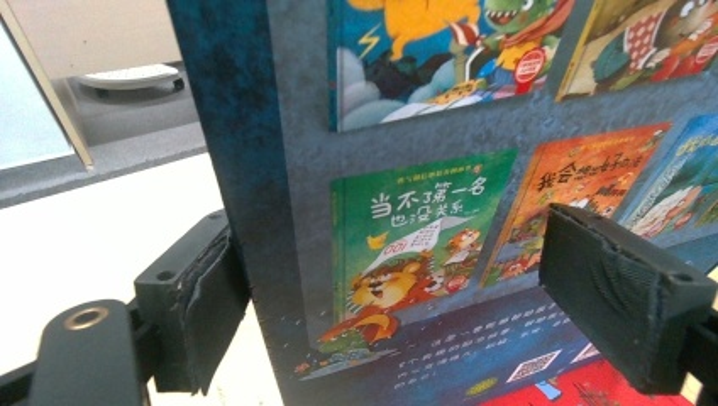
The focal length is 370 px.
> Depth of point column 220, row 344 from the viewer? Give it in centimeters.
8 cm
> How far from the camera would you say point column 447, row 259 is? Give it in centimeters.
9 cm
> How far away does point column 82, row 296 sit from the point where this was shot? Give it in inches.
11 in
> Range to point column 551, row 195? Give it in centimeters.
9 cm
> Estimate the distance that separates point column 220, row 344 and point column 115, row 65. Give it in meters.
1.47 m
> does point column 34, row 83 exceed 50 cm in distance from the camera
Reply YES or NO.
YES
